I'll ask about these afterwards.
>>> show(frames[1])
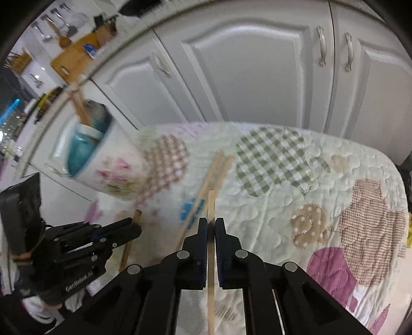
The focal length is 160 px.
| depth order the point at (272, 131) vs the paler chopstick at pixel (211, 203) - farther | the point at (272, 131) |
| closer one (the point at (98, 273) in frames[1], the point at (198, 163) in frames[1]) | the point at (98, 273) in frames[1] |
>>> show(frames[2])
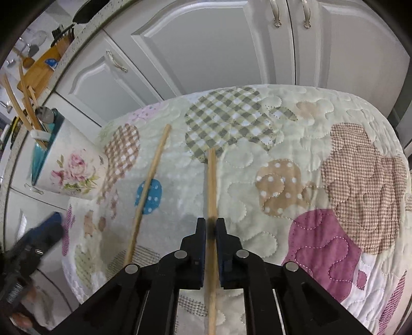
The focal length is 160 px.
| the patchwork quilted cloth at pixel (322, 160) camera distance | 11cm |
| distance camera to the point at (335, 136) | 11cm |
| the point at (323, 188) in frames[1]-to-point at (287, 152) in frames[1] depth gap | 4cm |
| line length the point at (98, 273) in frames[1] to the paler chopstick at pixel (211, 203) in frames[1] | 12cm |
